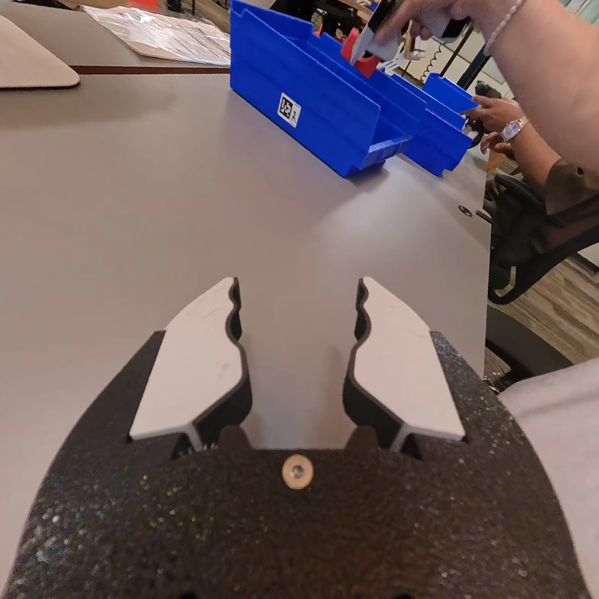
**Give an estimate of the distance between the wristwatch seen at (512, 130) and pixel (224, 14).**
It comes to 463.6cm.

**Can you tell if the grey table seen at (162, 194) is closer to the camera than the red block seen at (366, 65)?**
yes

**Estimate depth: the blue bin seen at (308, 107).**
The camera is 37.0cm from the blue bin seen at (308, 107).

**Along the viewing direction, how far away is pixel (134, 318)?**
It's about 17.3cm away.

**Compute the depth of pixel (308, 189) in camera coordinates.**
Approximately 34.8cm.

